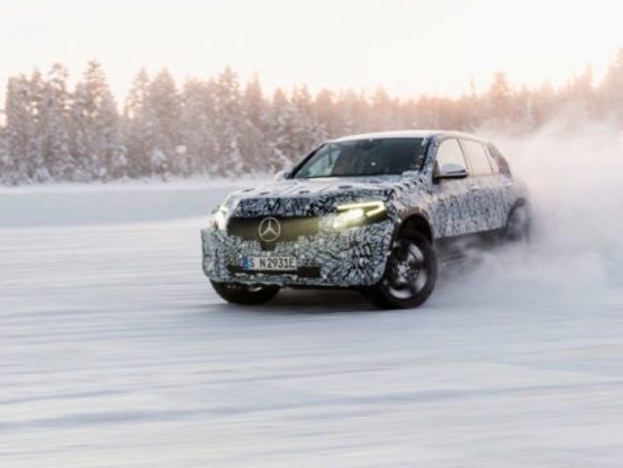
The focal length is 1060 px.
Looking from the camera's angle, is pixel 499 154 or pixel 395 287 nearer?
pixel 395 287

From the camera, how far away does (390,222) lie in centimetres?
927

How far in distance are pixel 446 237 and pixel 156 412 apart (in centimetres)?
518

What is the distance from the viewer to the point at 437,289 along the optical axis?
35.4ft

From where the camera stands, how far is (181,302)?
10590 millimetres

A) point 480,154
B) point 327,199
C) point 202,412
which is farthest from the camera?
point 480,154

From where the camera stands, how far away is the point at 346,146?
10.9 m

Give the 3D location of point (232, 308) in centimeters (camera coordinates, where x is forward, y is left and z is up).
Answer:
(997, 74, -70)

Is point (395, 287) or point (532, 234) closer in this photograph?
point (395, 287)

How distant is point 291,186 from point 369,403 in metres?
4.31

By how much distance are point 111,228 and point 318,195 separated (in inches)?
631

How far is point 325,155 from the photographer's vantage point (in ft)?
35.8

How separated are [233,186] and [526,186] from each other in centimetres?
3346

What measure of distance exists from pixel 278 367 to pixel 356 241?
247 cm

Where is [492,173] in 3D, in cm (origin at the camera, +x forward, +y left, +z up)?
(1144, -195, 65)

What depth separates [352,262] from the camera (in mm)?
9085

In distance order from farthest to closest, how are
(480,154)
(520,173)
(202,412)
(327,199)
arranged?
(520,173) → (480,154) → (327,199) → (202,412)

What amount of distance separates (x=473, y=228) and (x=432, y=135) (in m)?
1.03

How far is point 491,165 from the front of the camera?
11.5 m

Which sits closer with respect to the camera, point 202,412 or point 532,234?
point 202,412

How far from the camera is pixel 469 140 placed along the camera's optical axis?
11.3m

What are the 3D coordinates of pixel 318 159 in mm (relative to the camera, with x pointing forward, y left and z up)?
(10924, -74, 767)

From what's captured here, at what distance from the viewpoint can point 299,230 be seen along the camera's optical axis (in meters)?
9.15
